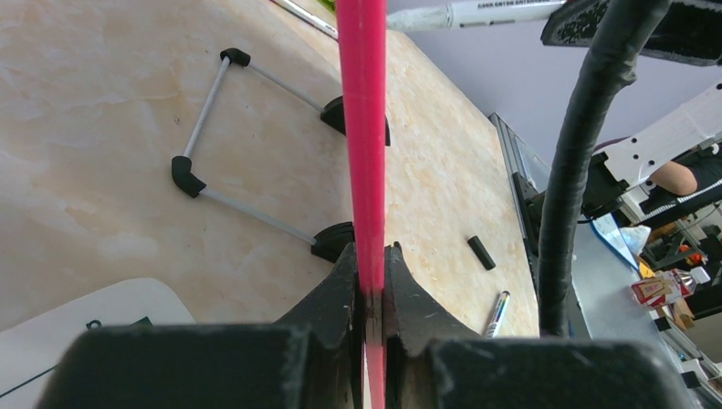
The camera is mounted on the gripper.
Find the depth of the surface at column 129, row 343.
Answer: ~0.034 m
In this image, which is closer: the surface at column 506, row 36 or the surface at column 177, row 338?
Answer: The surface at column 177, row 338
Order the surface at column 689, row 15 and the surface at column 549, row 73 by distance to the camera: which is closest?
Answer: The surface at column 689, row 15
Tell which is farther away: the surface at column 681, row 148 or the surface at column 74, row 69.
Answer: The surface at column 681, row 148
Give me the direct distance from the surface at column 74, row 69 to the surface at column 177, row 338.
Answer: ~0.256 m
